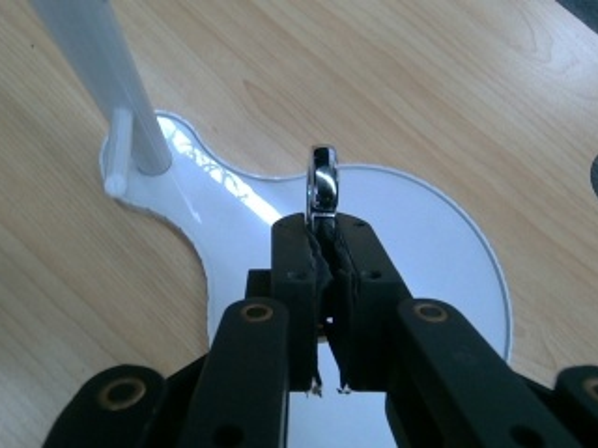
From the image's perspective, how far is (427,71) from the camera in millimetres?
277

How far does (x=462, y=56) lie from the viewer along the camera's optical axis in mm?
283

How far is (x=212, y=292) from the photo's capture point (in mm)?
214

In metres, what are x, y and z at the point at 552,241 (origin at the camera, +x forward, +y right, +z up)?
(0.261, 0.160, -0.011)

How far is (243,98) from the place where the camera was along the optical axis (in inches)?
10.06

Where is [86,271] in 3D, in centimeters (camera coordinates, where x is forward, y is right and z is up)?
(22.0, -11.7, -2.6)

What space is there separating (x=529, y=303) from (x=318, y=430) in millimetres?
148

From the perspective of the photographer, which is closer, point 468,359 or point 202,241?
point 468,359

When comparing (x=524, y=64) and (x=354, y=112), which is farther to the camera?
(x=524, y=64)

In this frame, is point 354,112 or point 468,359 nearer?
point 468,359

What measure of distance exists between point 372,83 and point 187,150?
0.130 m

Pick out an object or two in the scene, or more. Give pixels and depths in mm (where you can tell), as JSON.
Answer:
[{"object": "post", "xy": [99, 64], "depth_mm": 128}, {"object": "small shiny metal ring", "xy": [322, 182]}]

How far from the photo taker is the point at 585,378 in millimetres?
60

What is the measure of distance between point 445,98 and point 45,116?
9.96 inches

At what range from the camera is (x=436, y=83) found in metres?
0.276

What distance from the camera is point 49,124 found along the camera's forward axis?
0.771 ft

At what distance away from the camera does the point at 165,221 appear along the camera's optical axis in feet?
0.759

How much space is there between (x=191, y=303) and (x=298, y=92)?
14.7 centimetres
